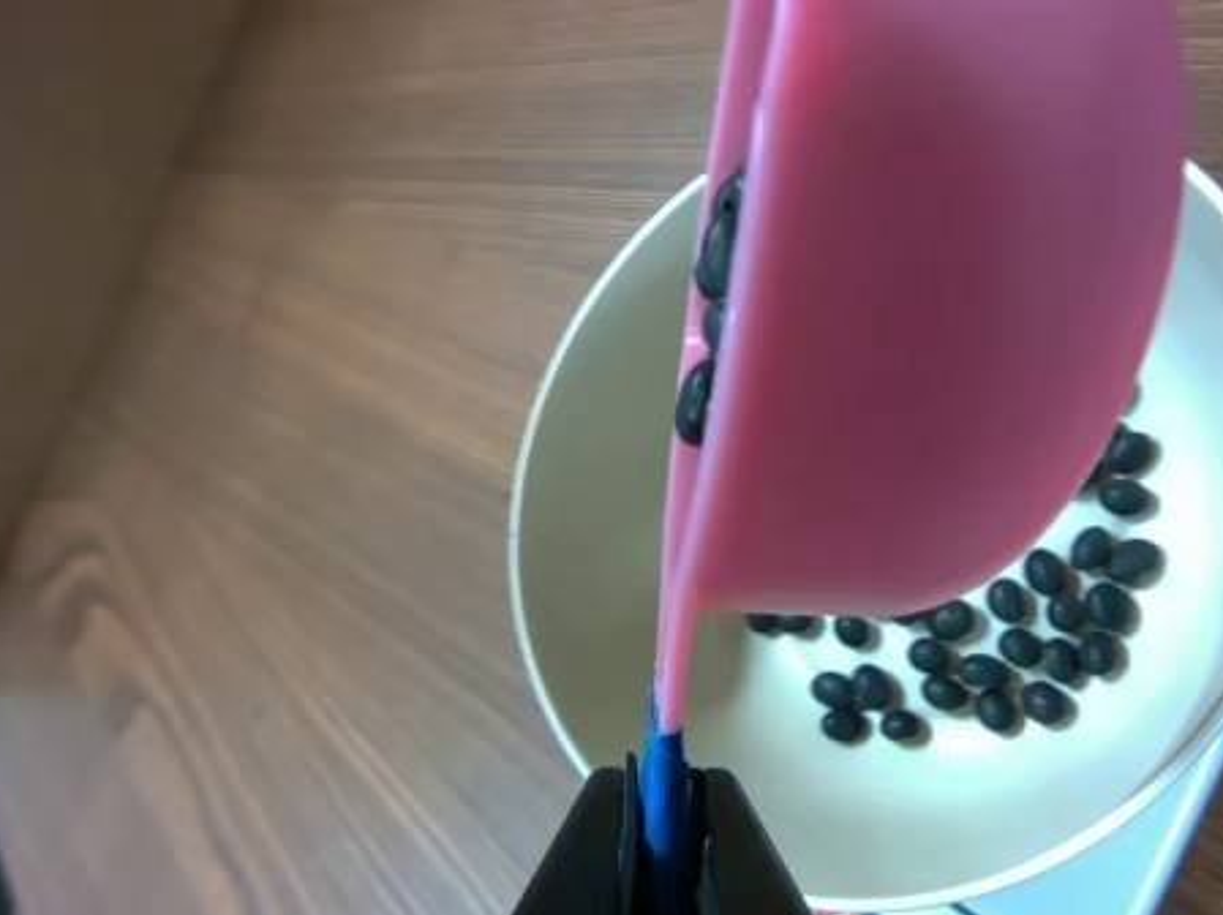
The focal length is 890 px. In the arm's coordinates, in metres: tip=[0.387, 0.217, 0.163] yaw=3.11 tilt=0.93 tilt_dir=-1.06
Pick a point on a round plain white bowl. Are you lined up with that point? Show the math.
Round plain white bowl: at (908, 829)
Where the gripper would land if lowered vertically: (979, 803)
Gap right in the image ≈ -0.013 m
Gap up in the image ≈ -0.005 m
Image right, in the arm's axes = (cos(yaw), sin(yaw)) = (cos(3.11), sin(3.11)) = (-1.000, 0.032)
Image up, in the arm's axes = (-sin(yaw), cos(yaw)) = (-0.032, -1.000)
Move = gap right × image right + gap up × image up = -0.013 × (-1.000, 0.032) + (-0.005) × (-0.032, -1.000) = (0.013, 0.005) m
New position = tip + move = (0.387, 0.217) + (0.013, 0.005) = (0.400, 0.222) m
Distance to move = √(0.013² + 0.005²) = 0.014 m
Lined up (within 0.02 m)? 0.014 < 0.02, so yes
